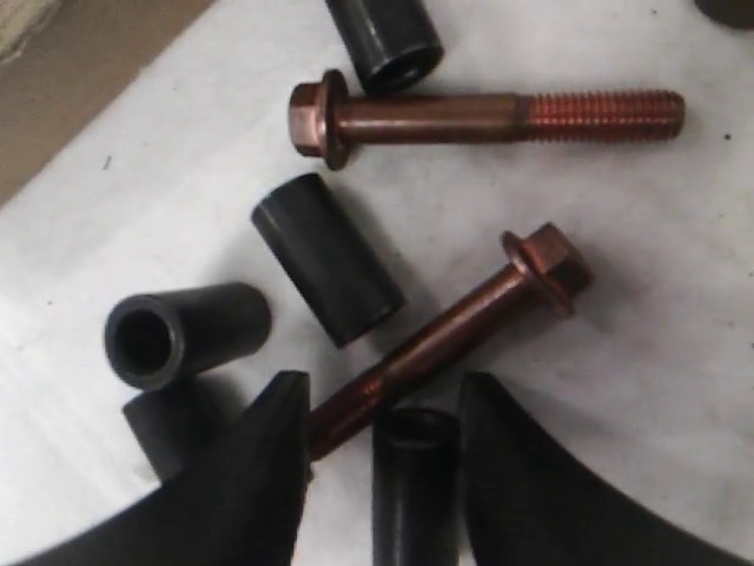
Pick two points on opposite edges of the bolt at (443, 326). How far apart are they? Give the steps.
Actual size ~ 5.6 cm
Edges: (339, 389), (576, 248)
Size in pixels = sqrt((576 - 339)**2 + (389 - 248)**2) = 276 px
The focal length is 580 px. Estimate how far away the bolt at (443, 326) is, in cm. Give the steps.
Distance from the camera = focal length * actual size / size in pixels = 580 * 5.6 / 276 = 11.8 cm
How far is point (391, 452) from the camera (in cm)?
11.0
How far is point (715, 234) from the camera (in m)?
0.105
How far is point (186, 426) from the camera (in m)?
0.120
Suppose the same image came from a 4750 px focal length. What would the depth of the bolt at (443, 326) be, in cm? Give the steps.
Distance from the camera = focal length * actual size / size in pixels = 4750 * 5.6 / 276 = 96.4 cm
